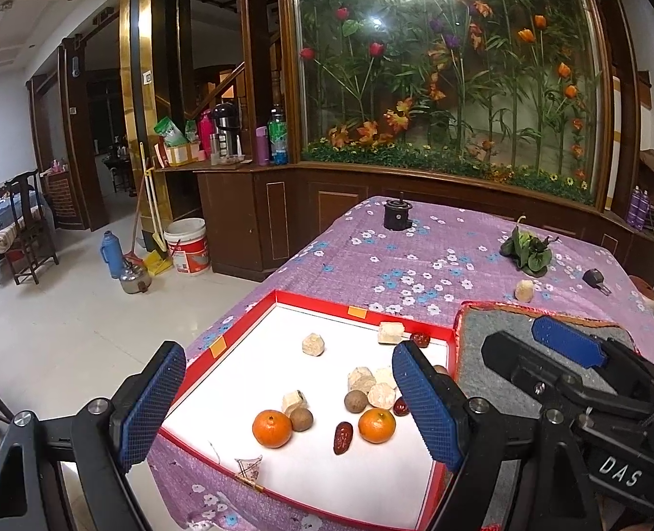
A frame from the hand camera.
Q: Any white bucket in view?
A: yes
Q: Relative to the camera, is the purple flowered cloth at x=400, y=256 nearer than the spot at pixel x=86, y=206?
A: yes
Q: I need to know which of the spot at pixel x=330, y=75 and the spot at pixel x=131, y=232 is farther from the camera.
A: the spot at pixel x=131, y=232
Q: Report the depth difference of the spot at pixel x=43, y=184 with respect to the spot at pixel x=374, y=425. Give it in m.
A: 2.6 m
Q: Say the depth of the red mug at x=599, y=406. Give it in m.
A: not in view
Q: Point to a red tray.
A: x=350, y=312
